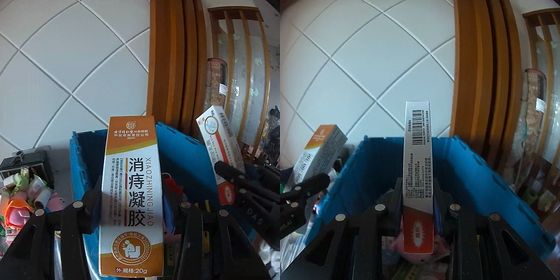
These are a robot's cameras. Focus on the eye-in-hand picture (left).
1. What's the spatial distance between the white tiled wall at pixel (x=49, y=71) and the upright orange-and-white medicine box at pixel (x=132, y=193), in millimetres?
Around 697 millimetres.
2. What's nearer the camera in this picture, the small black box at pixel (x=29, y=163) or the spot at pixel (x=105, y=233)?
The spot at pixel (x=105, y=233).
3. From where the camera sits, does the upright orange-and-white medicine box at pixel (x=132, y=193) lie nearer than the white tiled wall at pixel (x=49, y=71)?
Yes.
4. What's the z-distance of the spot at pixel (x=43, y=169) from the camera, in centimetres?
Around 47.3 centimetres.
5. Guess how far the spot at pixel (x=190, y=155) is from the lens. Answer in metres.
Around 0.483 metres.
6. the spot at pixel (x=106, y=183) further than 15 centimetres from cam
No.
